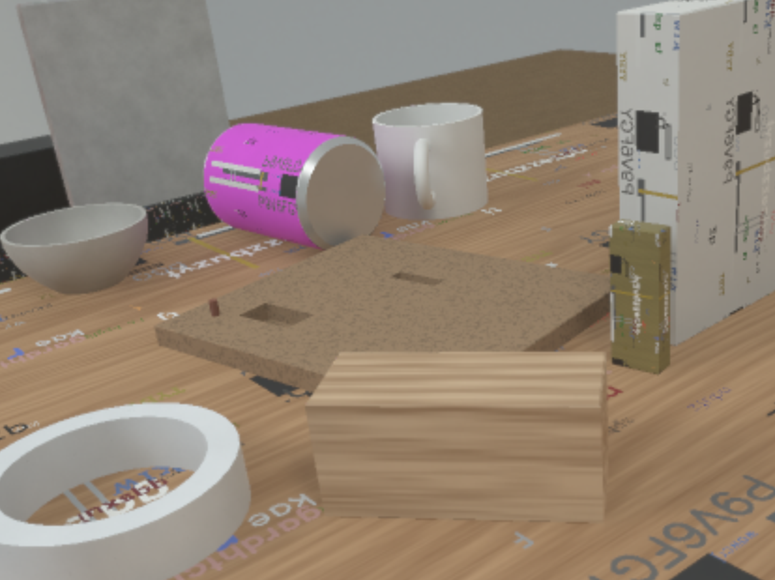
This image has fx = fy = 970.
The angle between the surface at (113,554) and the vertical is 0°.
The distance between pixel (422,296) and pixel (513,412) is 21 cm.
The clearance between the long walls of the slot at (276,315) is 2 cm.
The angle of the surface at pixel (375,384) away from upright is 90°.
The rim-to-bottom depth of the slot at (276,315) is 1 cm.
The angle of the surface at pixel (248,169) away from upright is 31°.
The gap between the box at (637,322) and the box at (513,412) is 8 cm.
